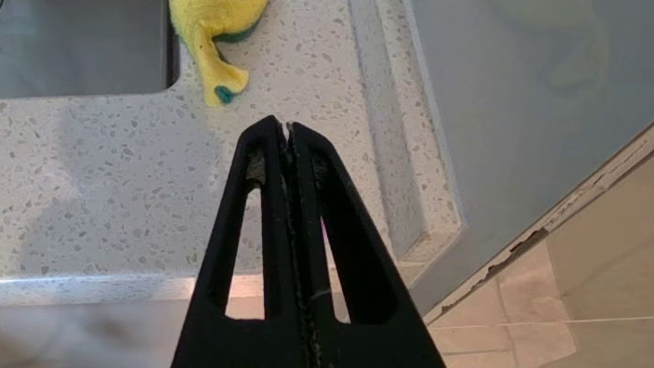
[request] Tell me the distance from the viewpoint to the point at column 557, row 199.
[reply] Around 201 mm.
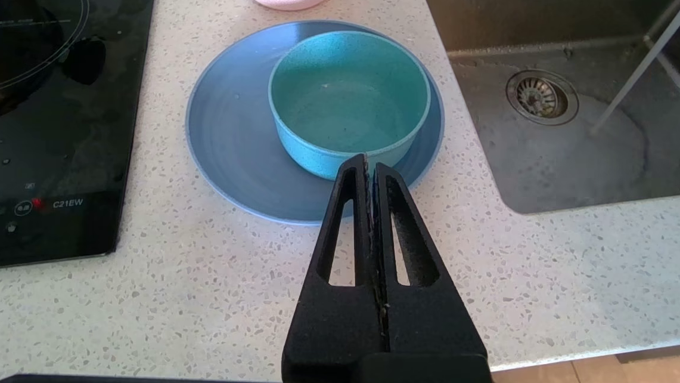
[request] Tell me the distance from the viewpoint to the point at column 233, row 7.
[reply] Around 387 mm.
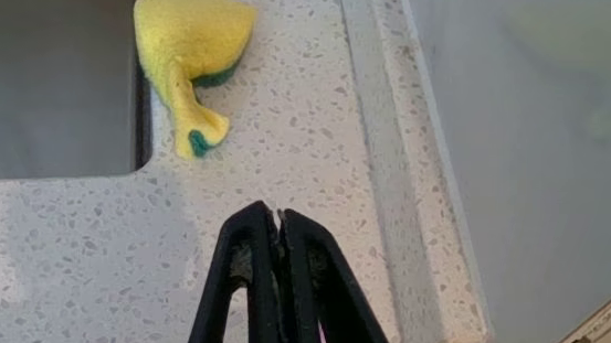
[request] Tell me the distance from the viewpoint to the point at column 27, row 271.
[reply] Around 281 mm.
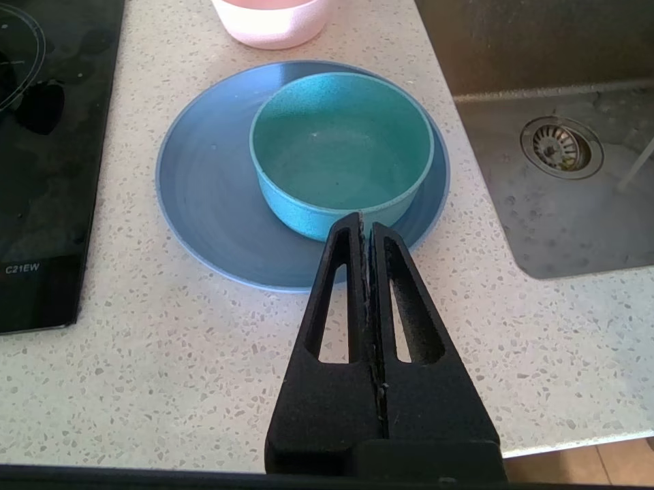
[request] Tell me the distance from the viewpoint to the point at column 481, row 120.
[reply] Around 654 mm.
